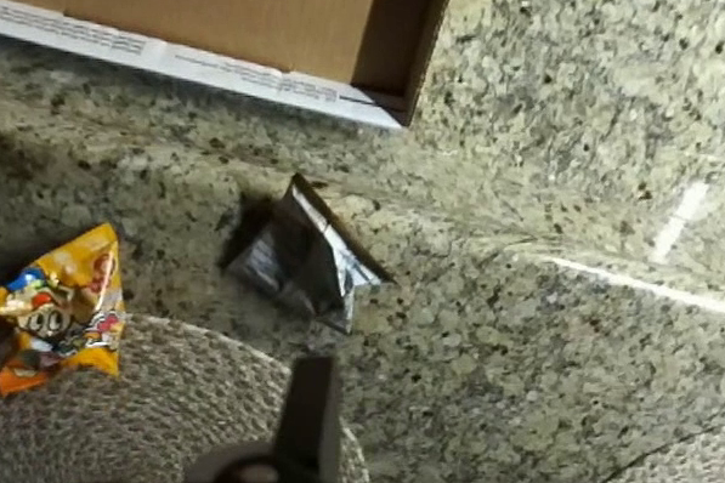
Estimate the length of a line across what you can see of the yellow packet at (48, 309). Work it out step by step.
True span ≈ 7.1 cm
Opposite edges: (5, 317), (122, 296)
Apparent span = √((122 - 5)² + (317 - 296)²) = 119 px
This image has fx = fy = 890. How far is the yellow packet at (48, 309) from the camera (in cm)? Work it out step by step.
Distance = focal length × true span / apparent span = 890 × 7.1 / 119 = 53.1 cm
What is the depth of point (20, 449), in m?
0.690
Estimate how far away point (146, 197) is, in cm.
54.9
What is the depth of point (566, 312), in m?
0.614
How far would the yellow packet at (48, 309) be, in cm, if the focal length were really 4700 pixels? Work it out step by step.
Distance = focal length × true span / apparent span = 4700 × 7.1 / 119 = 280.4 cm
